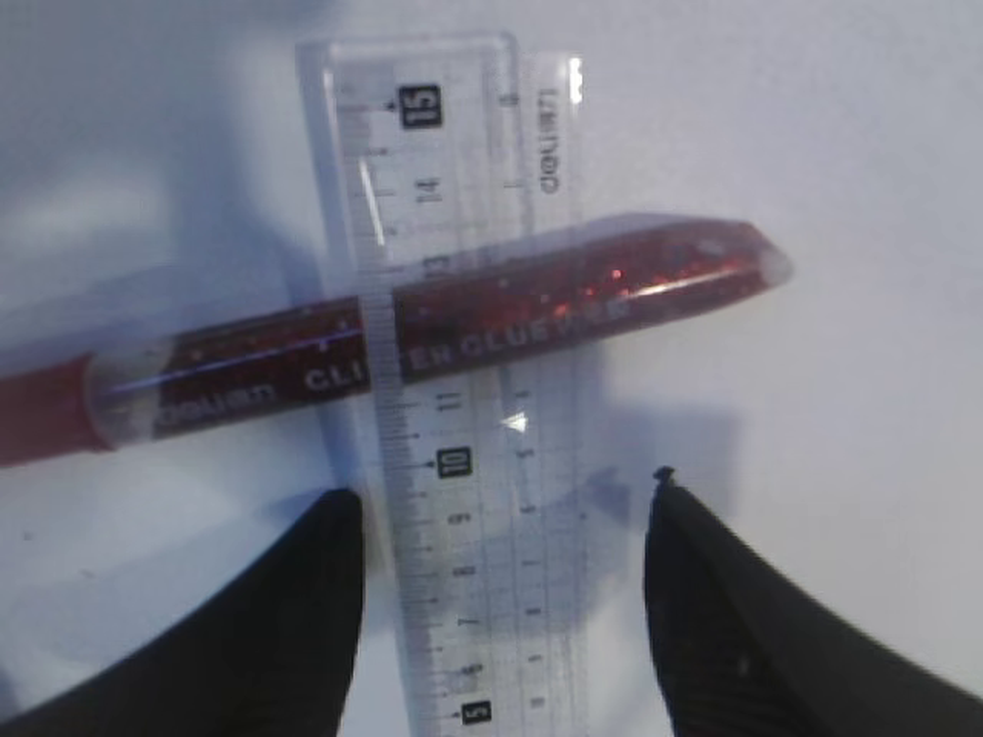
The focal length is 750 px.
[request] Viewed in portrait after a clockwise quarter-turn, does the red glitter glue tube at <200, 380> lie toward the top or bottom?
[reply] Top.
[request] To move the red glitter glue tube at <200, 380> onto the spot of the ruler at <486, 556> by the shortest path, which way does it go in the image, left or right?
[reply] Right.
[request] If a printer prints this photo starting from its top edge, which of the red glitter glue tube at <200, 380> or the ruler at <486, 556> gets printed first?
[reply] The red glitter glue tube.
